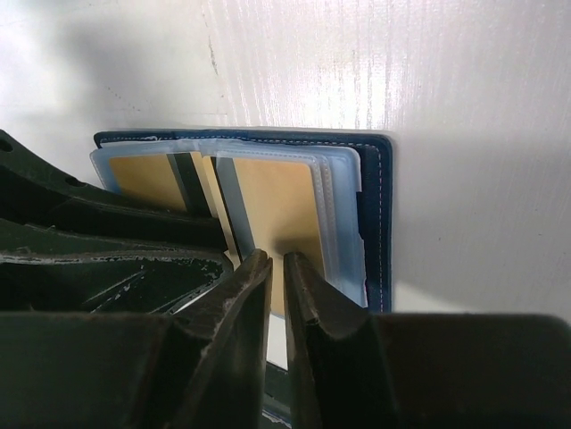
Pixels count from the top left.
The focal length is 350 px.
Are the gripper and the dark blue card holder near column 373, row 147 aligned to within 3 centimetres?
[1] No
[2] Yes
1
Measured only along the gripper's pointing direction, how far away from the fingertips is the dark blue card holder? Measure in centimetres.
1.1 centimetres.
